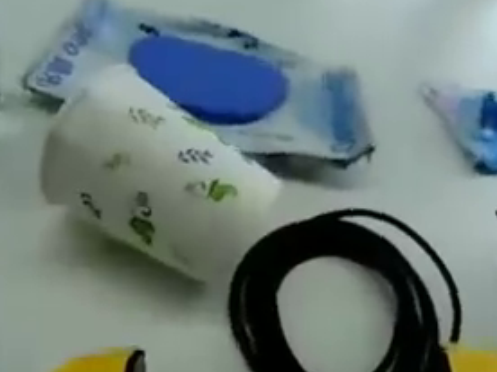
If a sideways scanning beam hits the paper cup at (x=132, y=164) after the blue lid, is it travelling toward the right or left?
left
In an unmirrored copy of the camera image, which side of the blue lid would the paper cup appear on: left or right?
left
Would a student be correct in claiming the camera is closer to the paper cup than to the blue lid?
yes
